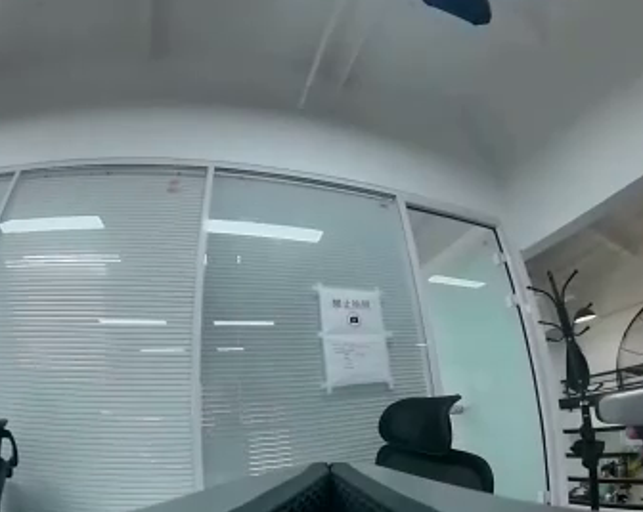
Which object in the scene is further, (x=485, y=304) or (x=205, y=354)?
(x=485, y=304)

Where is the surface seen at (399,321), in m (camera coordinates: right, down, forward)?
(0.391, 0.324, 1.384)

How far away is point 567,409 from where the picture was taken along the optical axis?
4.527ft

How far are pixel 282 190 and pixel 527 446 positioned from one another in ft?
7.064

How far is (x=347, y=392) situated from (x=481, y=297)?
1186 mm

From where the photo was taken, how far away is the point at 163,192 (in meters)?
1.374

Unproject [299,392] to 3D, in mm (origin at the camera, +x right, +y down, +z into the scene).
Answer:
(-94, 550, 1071)

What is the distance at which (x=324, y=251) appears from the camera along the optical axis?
1460 millimetres

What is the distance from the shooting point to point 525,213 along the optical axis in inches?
82.04

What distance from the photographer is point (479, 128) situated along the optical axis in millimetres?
2588

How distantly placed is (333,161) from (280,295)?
982mm

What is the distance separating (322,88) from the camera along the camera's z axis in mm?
2198

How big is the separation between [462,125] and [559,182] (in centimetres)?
109.5

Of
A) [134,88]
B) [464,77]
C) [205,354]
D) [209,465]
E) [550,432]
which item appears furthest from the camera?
[464,77]

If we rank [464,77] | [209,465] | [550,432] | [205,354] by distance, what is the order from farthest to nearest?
[464,77], [550,432], [205,354], [209,465]

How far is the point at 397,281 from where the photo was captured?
150.3 cm

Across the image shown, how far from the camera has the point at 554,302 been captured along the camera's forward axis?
4.590ft

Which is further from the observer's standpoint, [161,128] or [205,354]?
[161,128]

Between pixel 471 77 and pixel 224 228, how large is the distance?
241.9cm

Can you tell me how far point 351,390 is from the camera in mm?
1134

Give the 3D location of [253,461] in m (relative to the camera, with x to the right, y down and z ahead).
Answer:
(-0.267, 0.758, 0.885)

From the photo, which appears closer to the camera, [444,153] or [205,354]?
[205,354]

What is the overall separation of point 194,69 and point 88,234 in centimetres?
149.2
